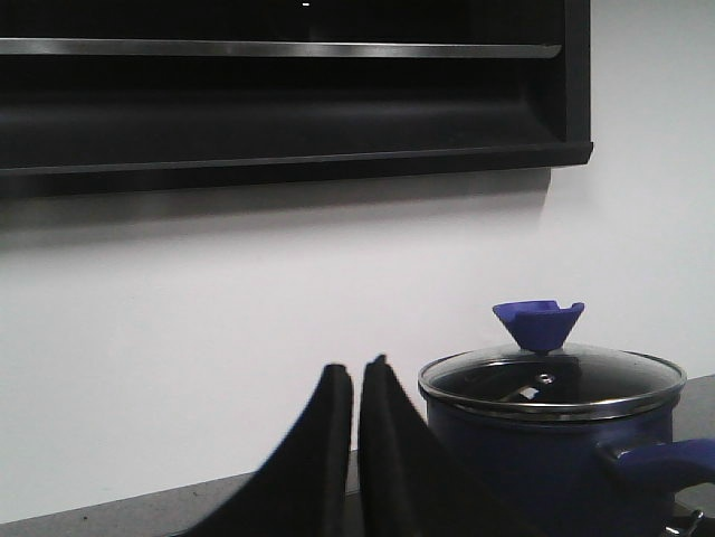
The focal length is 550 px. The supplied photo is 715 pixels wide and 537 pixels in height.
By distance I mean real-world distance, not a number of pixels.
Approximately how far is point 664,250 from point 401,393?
774mm

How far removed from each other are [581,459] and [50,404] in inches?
18.57

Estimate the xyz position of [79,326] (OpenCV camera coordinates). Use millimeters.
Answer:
(-266, 76, 531)

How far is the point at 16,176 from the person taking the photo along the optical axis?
1.513 ft

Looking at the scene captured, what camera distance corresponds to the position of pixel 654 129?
729mm

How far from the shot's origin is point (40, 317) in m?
0.521

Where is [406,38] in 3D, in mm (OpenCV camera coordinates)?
(50, -218, 582)

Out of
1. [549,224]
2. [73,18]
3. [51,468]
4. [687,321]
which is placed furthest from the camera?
[687,321]

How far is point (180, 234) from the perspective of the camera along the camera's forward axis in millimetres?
556

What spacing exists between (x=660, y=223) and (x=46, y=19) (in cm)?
74.5

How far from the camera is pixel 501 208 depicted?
2.214ft

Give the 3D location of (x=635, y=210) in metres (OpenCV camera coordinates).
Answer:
(0.366, -0.047, 0.733)

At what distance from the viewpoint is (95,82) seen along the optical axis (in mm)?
494

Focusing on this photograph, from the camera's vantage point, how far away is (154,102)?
509mm

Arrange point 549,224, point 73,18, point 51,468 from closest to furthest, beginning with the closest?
1. point 73,18
2. point 51,468
3. point 549,224

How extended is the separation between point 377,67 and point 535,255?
1.004 feet

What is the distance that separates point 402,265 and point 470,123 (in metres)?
0.176

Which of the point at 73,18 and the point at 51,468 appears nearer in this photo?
the point at 73,18

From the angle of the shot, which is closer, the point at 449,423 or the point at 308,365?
the point at 449,423

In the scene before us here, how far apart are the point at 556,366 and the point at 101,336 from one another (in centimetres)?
41.8

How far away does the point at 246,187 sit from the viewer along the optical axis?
57.4 cm

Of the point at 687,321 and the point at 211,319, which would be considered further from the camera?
the point at 687,321

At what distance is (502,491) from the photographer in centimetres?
32.6
